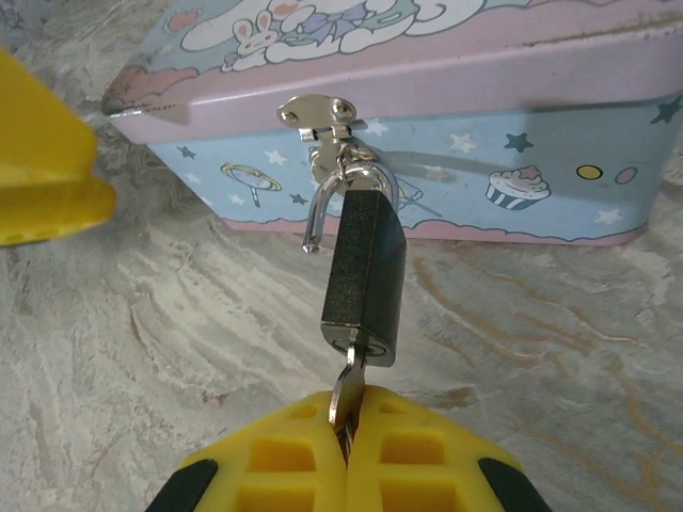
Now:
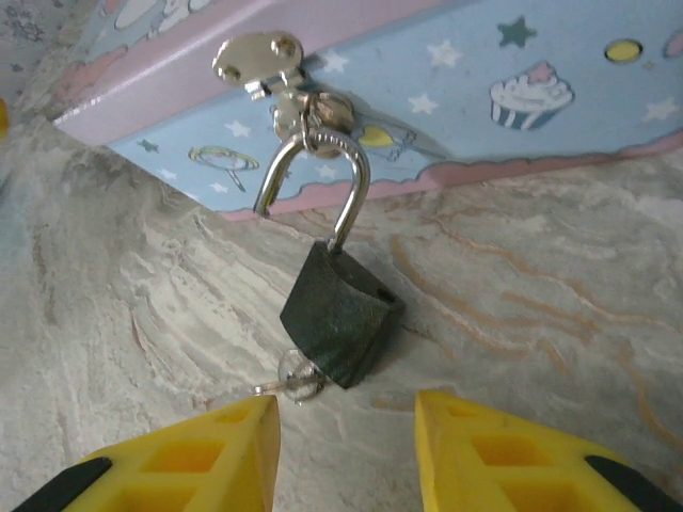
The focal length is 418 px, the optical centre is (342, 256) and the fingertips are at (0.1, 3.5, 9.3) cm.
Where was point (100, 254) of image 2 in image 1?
[92, 248]
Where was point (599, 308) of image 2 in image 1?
[595, 330]
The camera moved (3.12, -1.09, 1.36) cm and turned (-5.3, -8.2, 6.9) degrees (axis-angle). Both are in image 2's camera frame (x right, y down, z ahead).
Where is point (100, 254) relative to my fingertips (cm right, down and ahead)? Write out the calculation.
Same point in image 1: (92, 248)
Lens distortion: small
Corrected for the turn = (92, 248) rotated by (5.3, 8.2, -6.9) degrees = (165, 236)
Parallax in x = 165 − 100 = 65 px
Pixels from centre = 165 − 342 = -177 px
Depth = (focal length × move right − pixels from centre × move ahead) ÷ parallax = (418 × 3.12 − (-177) × 1.36) ÷ 65 = (1304.16 − (-240.72)) ÷ 65 = 1544.88 ÷ 65 = 23.8 cm
Right of the camera ≈ -14.0 cm
Down from the camera ≈ -0.1 cm
Offset = (right, down, depth) − fingertips = (-14.0, -0.1, 23.8) − (0.1, 3.5, 9.3) = (-14.1, -3.6, 14.5) cm
Between the fingers? no
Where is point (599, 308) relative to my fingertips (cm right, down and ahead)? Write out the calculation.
Same point in image 1: (595, 330)
Lens distortion: small
Corrected for the turn = (595, 330) rotated by (5.3, 8.2, -6.9) degrees = (688, 259)
Parallax in x = 688 − 599 = 89 px
Pixels from centre = 688 − 342 = 346 px
Depth = (focal length × move right − pixels from centre × move ahead) ÷ parallax = (418 × 3.12 − 346 × 1.36) ÷ 89 = (1304.16 − 470.56) ÷ 89 = 833.6 ÷ 89 = 9.4 cm
Right of the camera = (x − centre x) × depth ÷ focal length = (599 − 342) × 9.4 ÷ 418 = 5.8 cm
Down from the camera = (y − centre y) × depth ÷ focal length = (308 − 256) × 9.4 ÷ 418 = 1.2 cm
Offset = (right, down, depth) − fingertips = (5.8, 1.2, 9.4) − (0.1, 3.5, 9.3) = (5.7, -2.3, 0.1) cm
Between the fingers? no
